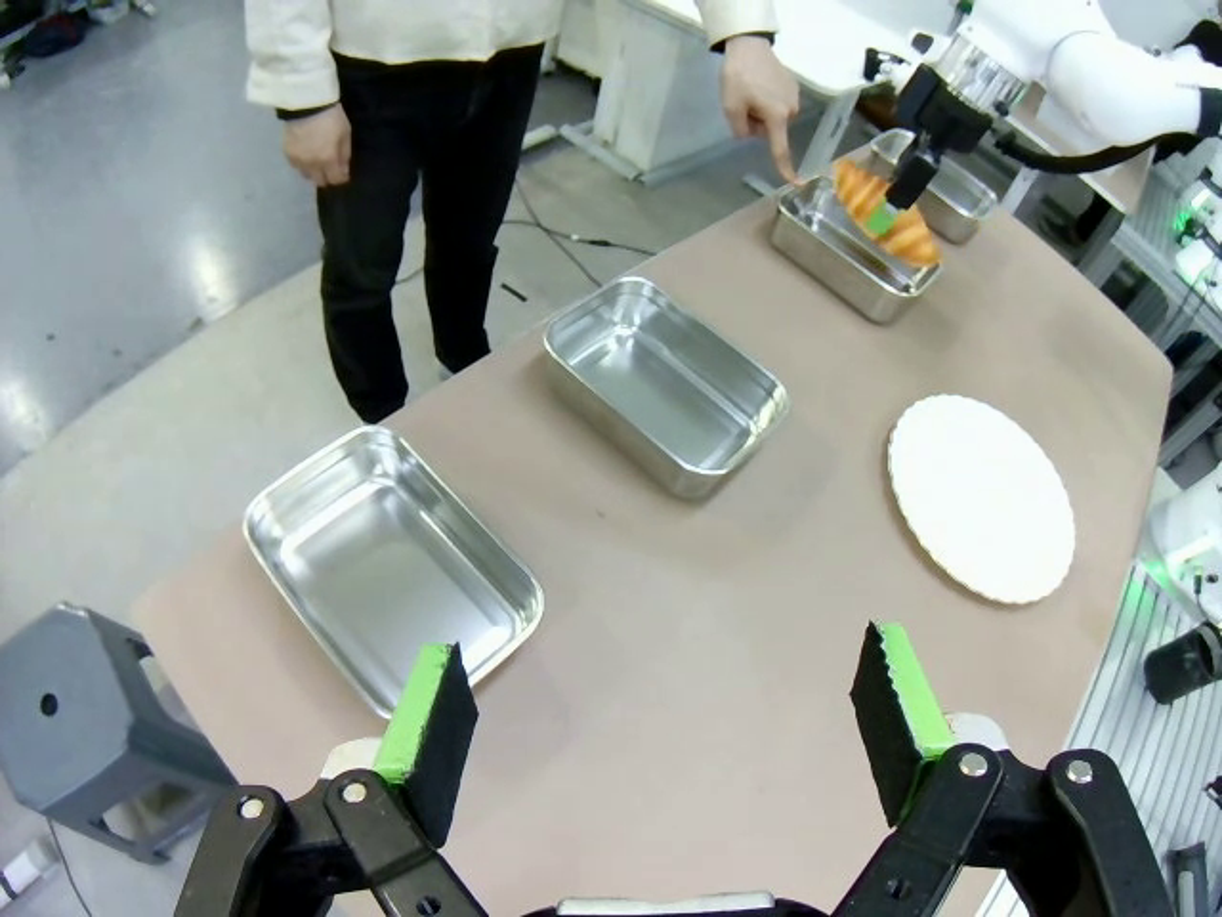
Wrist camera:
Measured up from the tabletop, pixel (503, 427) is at zero centimetres.
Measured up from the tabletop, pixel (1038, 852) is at thirty-seven centimetres.
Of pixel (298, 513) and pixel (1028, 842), pixel (1028, 842) is higher.
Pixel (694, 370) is two centimetres above the tabletop.
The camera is forty-six centimetres above the tabletop.
